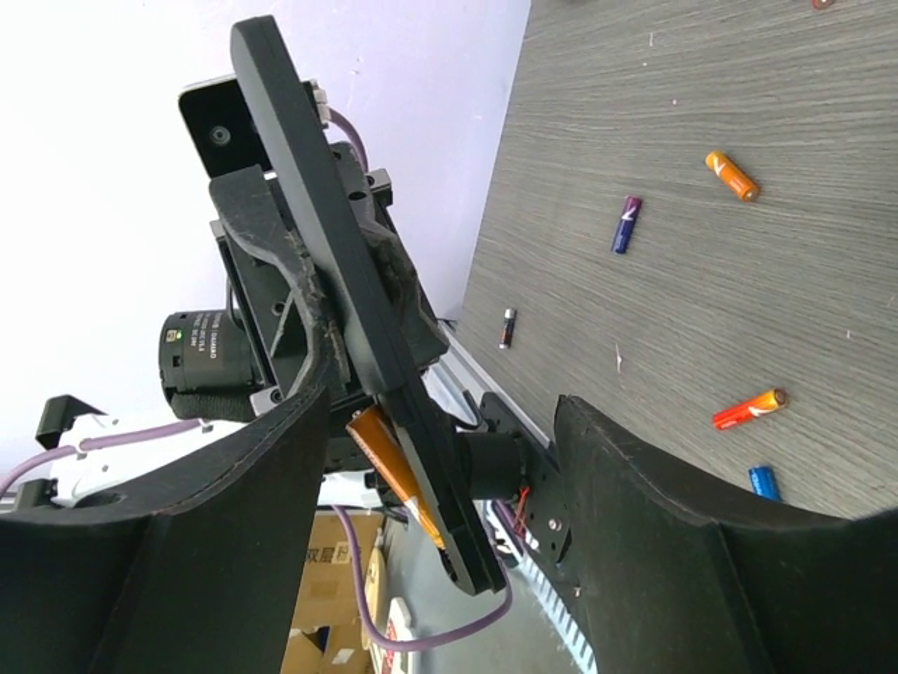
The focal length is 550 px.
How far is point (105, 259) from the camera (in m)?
0.609
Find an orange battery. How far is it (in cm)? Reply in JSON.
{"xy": [719, 162], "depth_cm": 32.9}
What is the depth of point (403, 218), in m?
0.693
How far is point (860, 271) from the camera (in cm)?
25.7
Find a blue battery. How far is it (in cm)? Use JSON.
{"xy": [762, 476], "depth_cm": 28.5}
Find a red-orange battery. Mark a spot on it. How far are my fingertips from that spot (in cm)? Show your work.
Where the fingertips would meet: pixel (440, 403), depth ~ 14.9 cm
Red-orange battery: pixel (772, 400), depth ~ 28.1 cm
Forward = object depth - fingertip depth = 28.1 - 14.9 = 13.2 cm
Right of the fingertips ~ 16.9 cm
Down from the fingertips ~ 1.5 cm
Distance = sqrt(forward**2 + right**2 + down**2) = sqrt(13.2**2 + 16.9**2 + 1.5**2) = 21.5 cm
